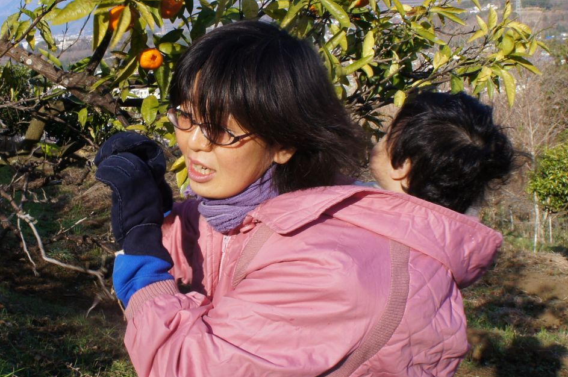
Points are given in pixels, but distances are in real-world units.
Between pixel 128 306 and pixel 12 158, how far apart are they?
195 cm

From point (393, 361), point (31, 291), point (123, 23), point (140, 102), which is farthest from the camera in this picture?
point (31, 291)

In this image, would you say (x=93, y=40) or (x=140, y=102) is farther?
(x=140, y=102)

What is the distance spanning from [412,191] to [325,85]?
353 mm

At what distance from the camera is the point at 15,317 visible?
13.9 feet

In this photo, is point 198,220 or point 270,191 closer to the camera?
point 270,191

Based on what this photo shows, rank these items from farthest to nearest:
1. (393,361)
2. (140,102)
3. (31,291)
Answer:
(31,291) > (140,102) > (393,361)

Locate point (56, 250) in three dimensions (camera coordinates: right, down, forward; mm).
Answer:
(-2225, 613, 6474)

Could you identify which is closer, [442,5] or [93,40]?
[93,40]

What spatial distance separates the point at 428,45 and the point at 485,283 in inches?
309

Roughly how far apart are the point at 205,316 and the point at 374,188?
35 cm

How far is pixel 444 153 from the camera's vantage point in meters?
1.39

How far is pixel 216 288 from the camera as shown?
130cm

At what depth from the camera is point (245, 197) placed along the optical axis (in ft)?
3.90

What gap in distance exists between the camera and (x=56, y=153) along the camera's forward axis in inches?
107

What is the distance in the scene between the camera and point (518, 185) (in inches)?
67.9

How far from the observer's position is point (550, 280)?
380 inches

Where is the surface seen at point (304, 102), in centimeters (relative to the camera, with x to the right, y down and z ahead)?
(3, -14, 113)

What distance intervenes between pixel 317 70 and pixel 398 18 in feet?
4.15

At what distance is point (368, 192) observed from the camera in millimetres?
1111

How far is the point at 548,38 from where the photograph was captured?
23679mm

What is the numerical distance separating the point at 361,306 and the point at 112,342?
146 inches

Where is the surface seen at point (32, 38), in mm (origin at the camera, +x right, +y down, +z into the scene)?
(-763, -453, 1961)
